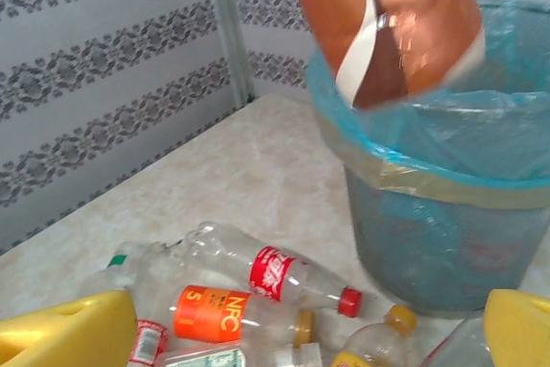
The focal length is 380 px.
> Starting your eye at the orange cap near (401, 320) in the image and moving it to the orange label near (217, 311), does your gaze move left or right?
left
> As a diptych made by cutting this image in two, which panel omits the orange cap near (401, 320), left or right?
left
